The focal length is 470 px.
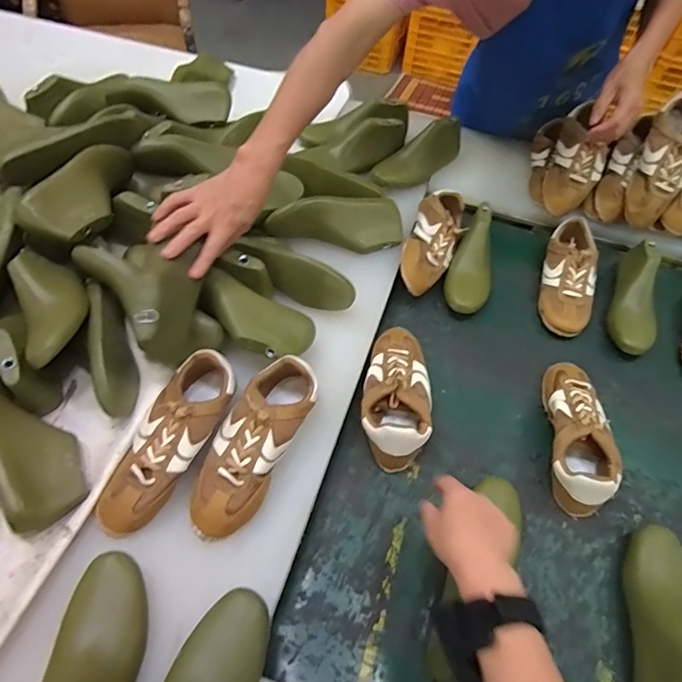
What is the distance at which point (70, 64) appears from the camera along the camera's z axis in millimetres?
1120

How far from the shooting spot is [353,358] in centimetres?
70.1

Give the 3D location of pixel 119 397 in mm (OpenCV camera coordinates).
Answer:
(-277, 71, 588)

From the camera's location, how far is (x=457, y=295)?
0.80 meters

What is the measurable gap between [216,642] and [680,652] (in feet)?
1.51

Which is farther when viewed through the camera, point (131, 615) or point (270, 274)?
point (270, 274)

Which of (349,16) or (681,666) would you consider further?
(349,16)

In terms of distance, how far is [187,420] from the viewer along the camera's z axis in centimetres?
54.9

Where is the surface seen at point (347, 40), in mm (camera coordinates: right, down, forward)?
(10, -416, 652)

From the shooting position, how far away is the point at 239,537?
53.4 cm

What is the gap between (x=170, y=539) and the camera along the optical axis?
20.56 inches

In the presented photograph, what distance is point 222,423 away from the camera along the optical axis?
1.938ft

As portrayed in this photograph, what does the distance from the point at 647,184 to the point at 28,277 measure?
1.00 meters

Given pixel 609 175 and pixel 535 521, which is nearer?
pixel 535 521

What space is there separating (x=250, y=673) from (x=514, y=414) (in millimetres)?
476

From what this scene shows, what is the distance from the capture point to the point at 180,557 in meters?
0.51

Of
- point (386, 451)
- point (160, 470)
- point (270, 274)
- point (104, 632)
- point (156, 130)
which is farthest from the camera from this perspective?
point (156, 130)

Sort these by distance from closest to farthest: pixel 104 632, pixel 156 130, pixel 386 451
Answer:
pixel 104 632 → pixel 386 451 → pixel 156 130

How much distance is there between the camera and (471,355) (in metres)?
0.77

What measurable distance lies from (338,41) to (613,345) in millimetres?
640

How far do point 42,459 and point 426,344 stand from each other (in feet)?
1.79

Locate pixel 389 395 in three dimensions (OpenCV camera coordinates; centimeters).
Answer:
(6.7, 7.5, 64.9)

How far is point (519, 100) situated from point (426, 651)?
960 mm
